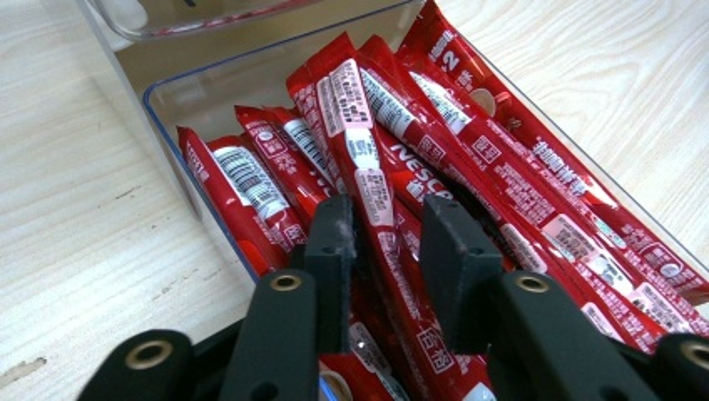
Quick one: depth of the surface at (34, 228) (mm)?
around 168 mm

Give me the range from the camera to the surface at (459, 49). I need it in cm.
around 14.6 cm

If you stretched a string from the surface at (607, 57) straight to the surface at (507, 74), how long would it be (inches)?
around 3.9 in

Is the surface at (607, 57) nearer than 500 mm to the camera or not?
yep

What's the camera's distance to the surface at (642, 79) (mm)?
around 284 mm

